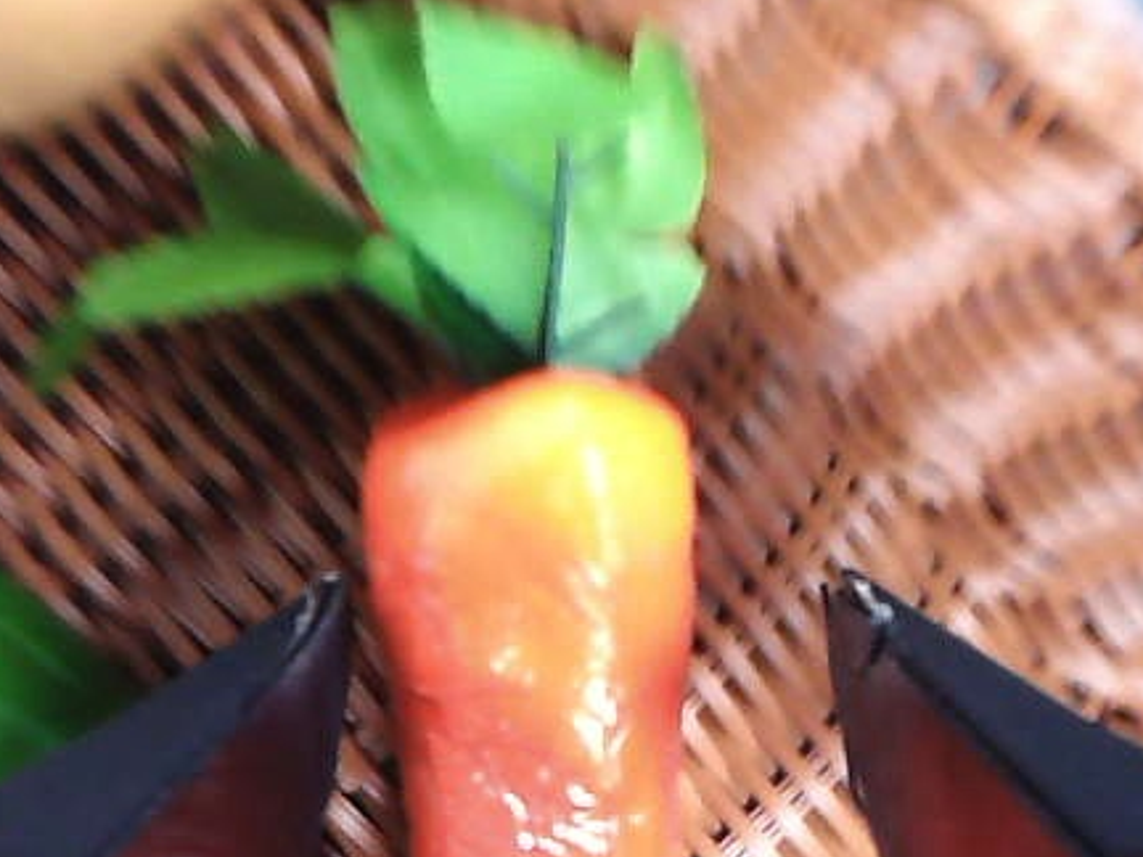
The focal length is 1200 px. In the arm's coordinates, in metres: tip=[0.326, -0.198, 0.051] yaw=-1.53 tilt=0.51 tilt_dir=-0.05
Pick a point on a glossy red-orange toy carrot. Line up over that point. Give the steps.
Glossy red-orange toy carrot: pixel (527, 659)
Where the gripper would land: (593, 614)
Error right in the image: about -0.007 m
Error up in the image: about -0.004 m
Image right, in the arm's axes = (cos(yaw), sin(yaw)) = (cos(-1.53), sin(-1.53)) = (0.041, -0.999)
Image up, in the arm's axes = (-sin(yaw), cos(yaw)) = (0.999, 0.041)
Move = error right * image right + error up * image up = -0.007 * (0.041, -0.999) + (-0.004) * (0.999, 0.041) = (-0.004, 0.007) m
Goal = tip + move = (0.326, -0.198) + (-0.004, 0.007) = (0.322, -0.191) m
Length of the move = sqrt((-0.004)^2 + 0.007^2) = 0.008 m
Lined up before the move (within 0.02 m)? 0.008 < 0.02, so yes
